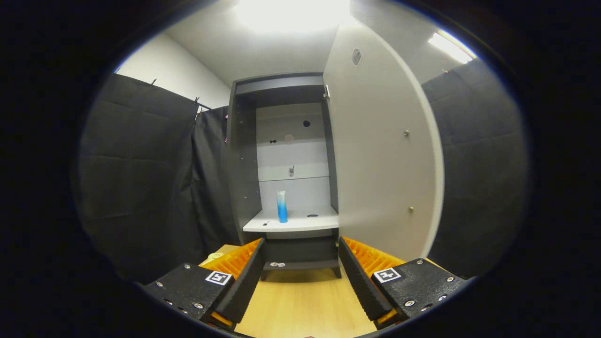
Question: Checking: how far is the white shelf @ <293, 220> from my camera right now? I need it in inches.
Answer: It's roughly 20.5in from the lens.

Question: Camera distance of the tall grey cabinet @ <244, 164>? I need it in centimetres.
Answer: That's 55.4cm.

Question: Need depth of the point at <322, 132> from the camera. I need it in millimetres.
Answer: Roughly 742mm.

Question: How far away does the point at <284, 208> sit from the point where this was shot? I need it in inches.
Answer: About 20.5in.

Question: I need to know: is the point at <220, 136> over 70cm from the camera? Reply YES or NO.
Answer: YES

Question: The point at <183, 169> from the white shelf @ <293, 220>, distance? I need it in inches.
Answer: I'd say 38.6in.

